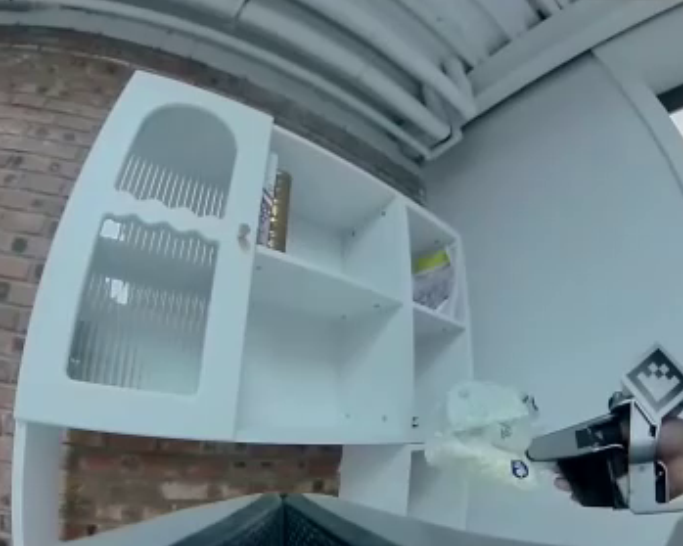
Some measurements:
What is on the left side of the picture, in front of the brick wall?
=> It is a white cabinet door with ribbed glass panels.
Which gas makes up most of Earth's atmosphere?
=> Nitrogen makes up most of Earth's atmosphere.
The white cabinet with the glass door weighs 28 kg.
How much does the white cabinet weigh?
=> The white cabinet weighs 28 kg.
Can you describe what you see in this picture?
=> A white cabinet with a ribbed-glass door and open shelves stands against a brick wall, while another gripper at the right holds a pale, crinkled plastic-looking item.
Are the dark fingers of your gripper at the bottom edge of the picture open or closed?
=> They look closed, with their tips meeting.
Compared with point column 206, row 500, is point column 316, row 331 closer to the camera? True or false?
=> false
